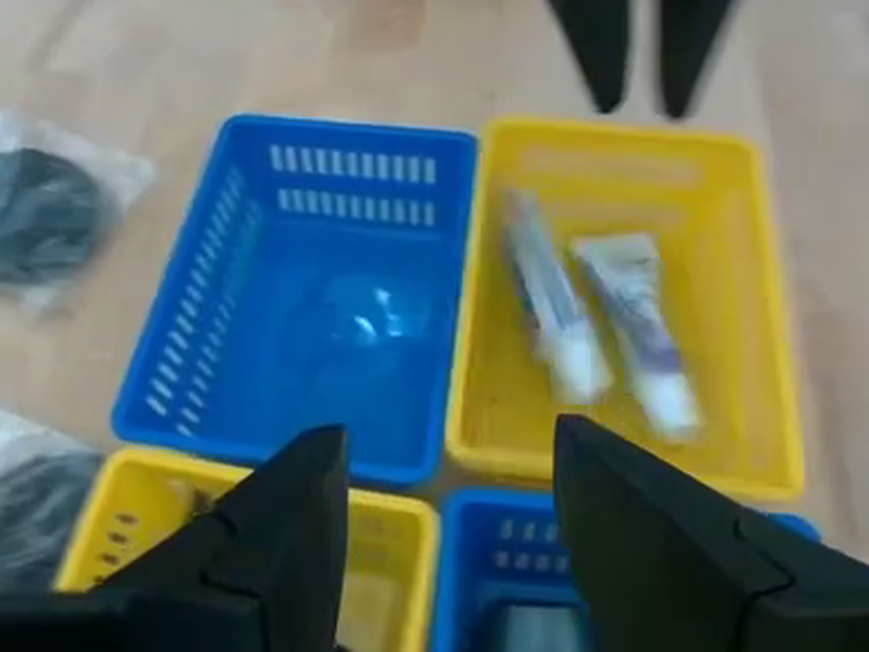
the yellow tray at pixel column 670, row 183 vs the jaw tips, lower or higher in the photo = higher
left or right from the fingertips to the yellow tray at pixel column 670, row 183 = right
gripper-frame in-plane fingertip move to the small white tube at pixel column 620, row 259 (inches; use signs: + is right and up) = 3.7, -1.2
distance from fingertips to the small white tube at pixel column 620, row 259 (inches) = 9.2
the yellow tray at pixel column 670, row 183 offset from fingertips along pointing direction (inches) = 8.5
